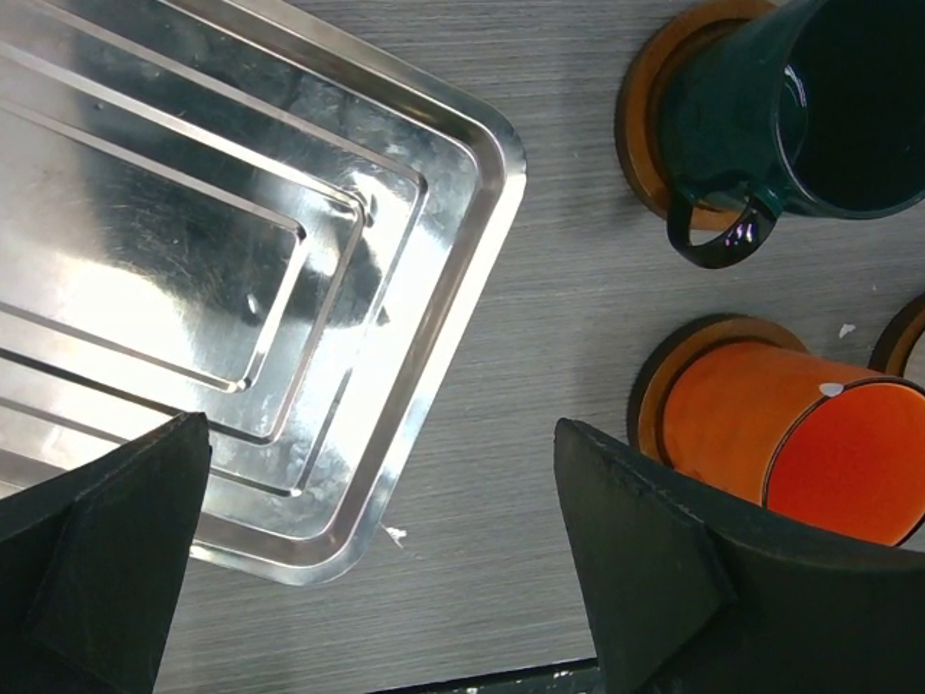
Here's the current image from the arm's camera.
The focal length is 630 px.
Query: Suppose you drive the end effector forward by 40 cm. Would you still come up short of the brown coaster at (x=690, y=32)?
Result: no
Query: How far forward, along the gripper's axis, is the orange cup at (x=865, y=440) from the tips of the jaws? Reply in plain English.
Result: 6.6 cm ahead.
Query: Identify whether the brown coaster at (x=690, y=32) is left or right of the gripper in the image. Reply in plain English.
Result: For the brown coaster at (x=690, y=32), it's right.
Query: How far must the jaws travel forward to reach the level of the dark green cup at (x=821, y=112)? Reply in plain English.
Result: 19.4 cm in the pointing direction.
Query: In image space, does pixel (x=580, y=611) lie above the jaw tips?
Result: No.
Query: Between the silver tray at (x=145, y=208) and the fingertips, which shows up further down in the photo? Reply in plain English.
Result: The fingertips are further down in the photo.
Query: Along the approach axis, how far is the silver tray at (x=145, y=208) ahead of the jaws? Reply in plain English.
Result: About 15.1 cm along the axis.
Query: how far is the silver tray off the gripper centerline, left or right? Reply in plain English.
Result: Close to 10.9 cm to the left.
